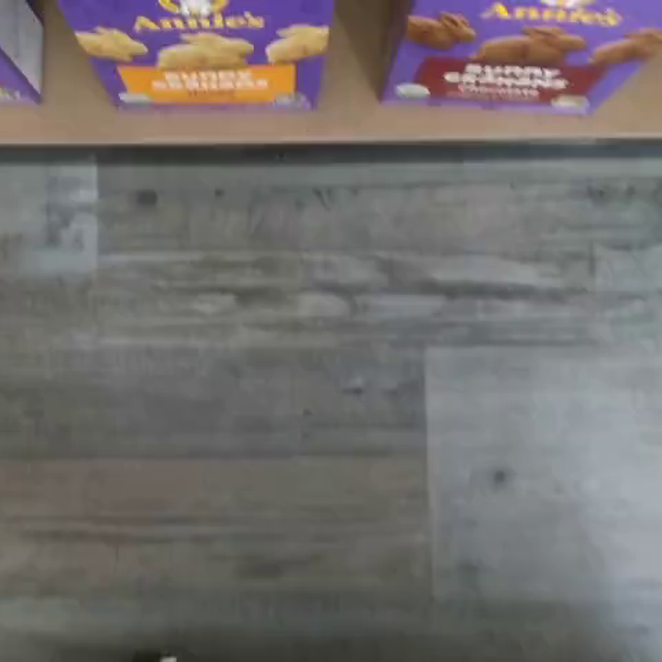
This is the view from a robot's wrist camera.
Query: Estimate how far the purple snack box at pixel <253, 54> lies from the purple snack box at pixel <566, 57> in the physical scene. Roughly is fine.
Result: 17 centimeters
